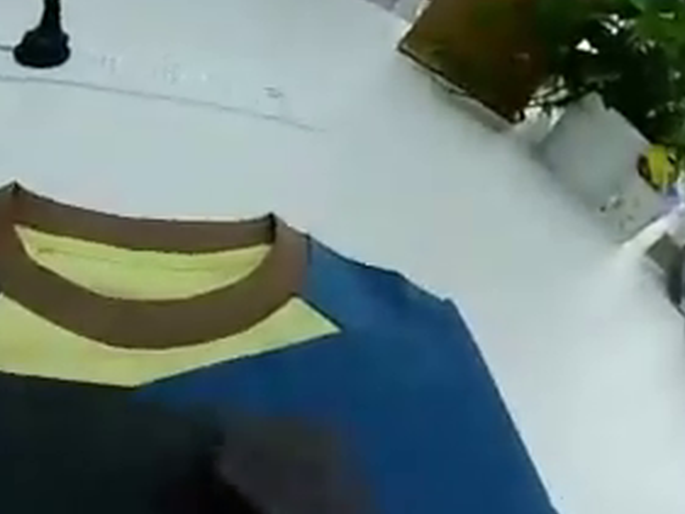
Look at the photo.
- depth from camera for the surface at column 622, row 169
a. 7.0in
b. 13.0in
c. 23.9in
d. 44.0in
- c.
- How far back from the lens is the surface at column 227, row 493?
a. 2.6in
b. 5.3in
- b.
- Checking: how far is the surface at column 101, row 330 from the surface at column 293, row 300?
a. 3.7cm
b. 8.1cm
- b.
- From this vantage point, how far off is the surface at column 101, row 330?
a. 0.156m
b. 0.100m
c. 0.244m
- a.
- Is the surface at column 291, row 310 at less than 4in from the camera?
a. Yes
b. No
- b.
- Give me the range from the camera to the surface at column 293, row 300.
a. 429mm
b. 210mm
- b.
